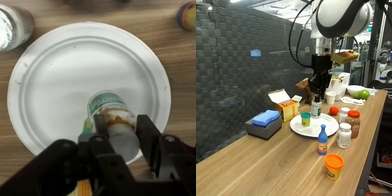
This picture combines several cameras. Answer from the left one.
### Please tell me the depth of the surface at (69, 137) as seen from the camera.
33.9cm

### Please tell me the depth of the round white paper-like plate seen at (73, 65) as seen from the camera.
30.0cm

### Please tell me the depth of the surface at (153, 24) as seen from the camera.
28.9cm

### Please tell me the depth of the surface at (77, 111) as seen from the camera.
32.4cm

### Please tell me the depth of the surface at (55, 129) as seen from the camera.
33.3cm

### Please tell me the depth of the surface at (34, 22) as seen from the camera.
27.9cm

